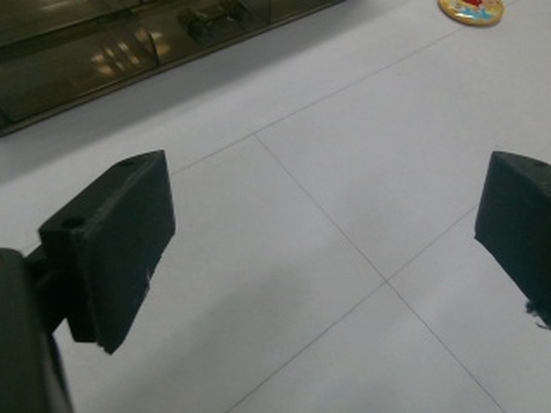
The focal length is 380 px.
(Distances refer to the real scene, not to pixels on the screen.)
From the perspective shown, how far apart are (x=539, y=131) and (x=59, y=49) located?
23.6 cm

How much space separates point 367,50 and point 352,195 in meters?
0.105

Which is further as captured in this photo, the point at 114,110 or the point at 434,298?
the point at 114,110

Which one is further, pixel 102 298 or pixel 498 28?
pixel 498 28

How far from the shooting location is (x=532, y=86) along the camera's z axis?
209mm

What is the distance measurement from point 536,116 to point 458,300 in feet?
0.414

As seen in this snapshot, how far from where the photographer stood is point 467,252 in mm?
153

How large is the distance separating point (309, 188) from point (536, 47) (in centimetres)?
19.1

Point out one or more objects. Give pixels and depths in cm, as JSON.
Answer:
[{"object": "box", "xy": [68, 71], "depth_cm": 17.2}]

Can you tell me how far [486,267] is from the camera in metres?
0.150

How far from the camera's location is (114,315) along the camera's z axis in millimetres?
74

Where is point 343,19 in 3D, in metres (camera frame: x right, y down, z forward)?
(0.043, -0.119, 0.234)

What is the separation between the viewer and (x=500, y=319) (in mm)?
139

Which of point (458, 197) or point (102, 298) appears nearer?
point (102, 298)

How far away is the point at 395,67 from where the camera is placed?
0.212 meters

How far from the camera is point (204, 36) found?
192 millimetres

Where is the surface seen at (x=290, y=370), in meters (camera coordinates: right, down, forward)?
(0.005, 0.057, 0.128)

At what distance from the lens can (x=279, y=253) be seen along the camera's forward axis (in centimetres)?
15.1
